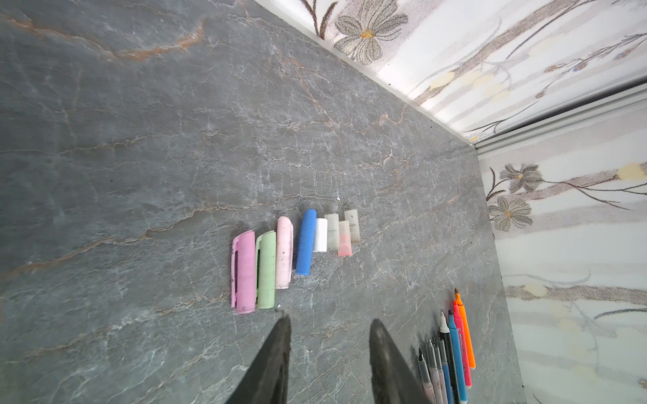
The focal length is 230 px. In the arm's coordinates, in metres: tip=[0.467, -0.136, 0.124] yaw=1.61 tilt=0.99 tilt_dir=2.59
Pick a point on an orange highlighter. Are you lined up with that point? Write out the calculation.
Orange highlighter: at (457, 302)
Going straight down, the gripper lands at: (239, 307)
Error right in the picture ~ 0.379 m
Error up in the picture ~ -0.023 m (measured parallel to the ground, though from here the point appears above the landing spot)
Picture right, in the arm's axes = (cos(yaw), sin(yaw)) = (cos(1.61), sin(1.61)) = (-0.039, 0.999)
Picture up, in the arm's axes = (-sin(yaw), cos(yaw)) = (-0.999, -0.039)
Move = error right * picture right + error up * picture up = 0.379 * (-0.039, 0.999) + (-0.023) * (-0.999, -0.039) = (0.008, 0.380) m
New position = tip + move = (0.467, -0.136) + (0.008, 0.380) = (0.475, 0.244) m
Length of the move = sqrt(0.008**2 + 0.380**2) = 0.380 m
Lined up (within 0.02 m)? 0.380 >= 0.02, so no
